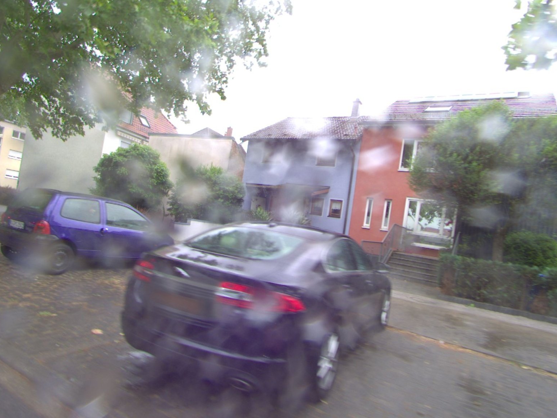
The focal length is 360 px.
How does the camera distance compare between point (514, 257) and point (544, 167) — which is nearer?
point (544, 167)

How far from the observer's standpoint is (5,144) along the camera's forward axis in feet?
164

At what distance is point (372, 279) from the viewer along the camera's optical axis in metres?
4.67

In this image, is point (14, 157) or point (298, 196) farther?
point (14, 157)

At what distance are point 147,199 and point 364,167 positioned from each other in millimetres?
12009

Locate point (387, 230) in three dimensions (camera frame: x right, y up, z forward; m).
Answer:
(5.12, -0.98, 16.71)

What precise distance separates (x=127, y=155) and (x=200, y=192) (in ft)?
14.9

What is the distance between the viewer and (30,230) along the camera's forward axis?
6.06 metres

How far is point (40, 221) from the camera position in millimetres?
6038

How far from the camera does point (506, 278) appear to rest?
884 centimetres

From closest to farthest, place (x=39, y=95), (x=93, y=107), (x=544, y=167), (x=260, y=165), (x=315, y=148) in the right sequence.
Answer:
(x=544, y=167), (x=39, y=95), (x=93, y=107), (x=315, y=148), (x=260, y=165)

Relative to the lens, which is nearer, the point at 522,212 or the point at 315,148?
the point at 522,212

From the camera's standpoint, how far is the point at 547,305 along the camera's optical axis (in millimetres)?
8500

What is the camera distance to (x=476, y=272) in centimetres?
923

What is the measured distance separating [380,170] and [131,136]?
21885 mm

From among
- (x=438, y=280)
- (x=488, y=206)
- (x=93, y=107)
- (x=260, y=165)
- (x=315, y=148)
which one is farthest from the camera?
(x=260, y=165)

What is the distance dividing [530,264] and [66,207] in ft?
39.4

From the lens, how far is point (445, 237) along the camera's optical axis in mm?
15266

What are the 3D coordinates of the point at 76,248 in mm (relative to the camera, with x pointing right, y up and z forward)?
(-3756, -707, 6601)

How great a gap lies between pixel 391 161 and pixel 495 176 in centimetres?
733

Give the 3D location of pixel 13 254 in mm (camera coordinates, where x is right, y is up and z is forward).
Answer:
(-5060, -837, 6784)

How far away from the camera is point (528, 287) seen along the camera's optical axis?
8765 mm

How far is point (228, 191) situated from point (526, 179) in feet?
45.7
